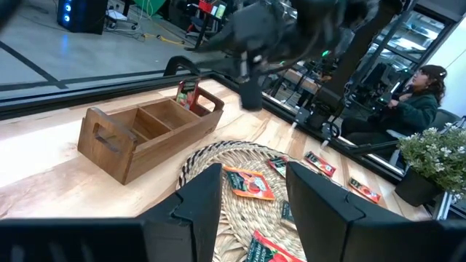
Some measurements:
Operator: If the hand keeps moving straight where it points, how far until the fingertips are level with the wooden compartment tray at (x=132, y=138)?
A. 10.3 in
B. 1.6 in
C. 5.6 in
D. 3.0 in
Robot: C.
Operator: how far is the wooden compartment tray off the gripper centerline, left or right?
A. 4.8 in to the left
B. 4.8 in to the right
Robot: A.
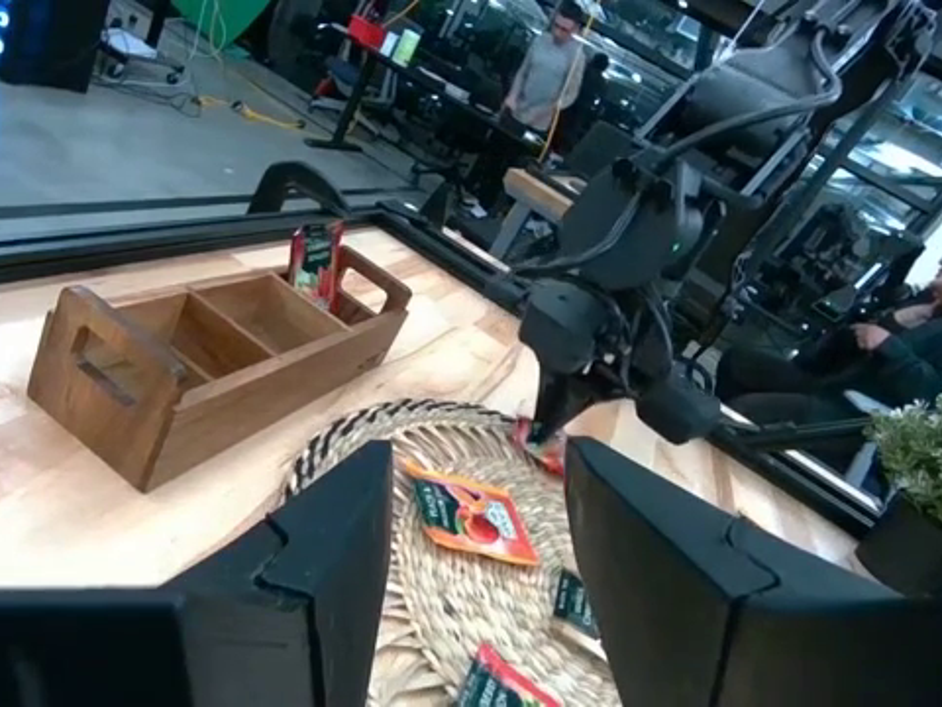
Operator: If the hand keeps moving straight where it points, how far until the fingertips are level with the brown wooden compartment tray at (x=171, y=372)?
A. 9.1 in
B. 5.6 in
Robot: B.
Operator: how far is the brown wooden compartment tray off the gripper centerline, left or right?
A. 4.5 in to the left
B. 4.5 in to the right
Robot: A.
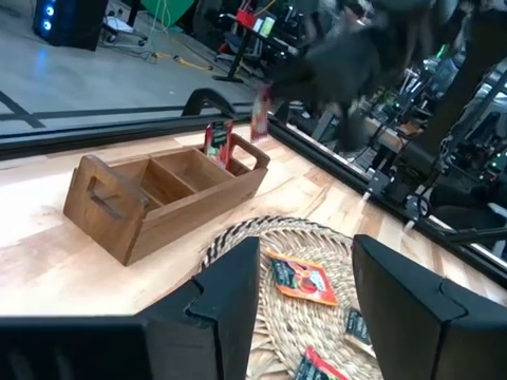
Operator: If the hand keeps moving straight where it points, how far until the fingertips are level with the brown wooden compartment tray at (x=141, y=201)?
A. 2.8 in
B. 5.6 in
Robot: B.
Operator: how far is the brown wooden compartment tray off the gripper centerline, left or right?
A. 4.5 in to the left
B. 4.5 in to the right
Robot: A.
